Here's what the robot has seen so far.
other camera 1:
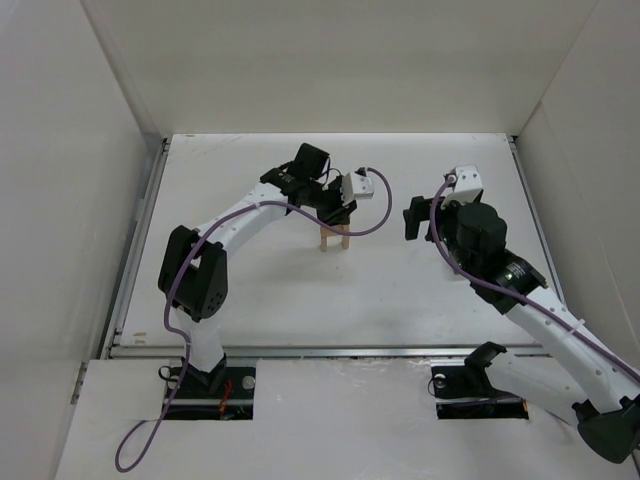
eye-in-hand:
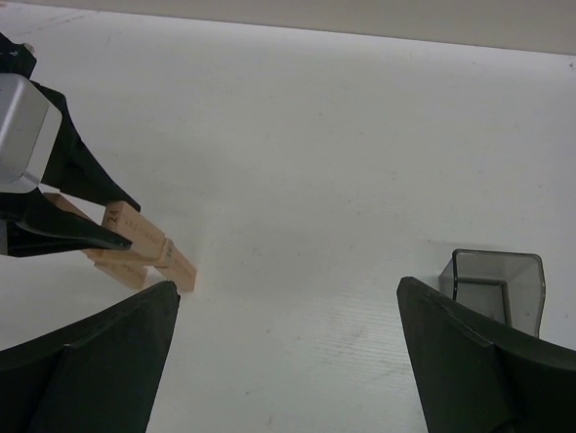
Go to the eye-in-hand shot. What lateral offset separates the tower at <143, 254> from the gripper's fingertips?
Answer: Left: 13.2 cm.
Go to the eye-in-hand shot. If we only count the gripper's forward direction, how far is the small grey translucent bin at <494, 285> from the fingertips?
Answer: 14.0 cm.
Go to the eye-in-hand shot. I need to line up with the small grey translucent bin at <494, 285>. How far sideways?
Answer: Right: 21.1 cm.
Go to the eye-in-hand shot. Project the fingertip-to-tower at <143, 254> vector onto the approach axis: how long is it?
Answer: 12.4 cm.
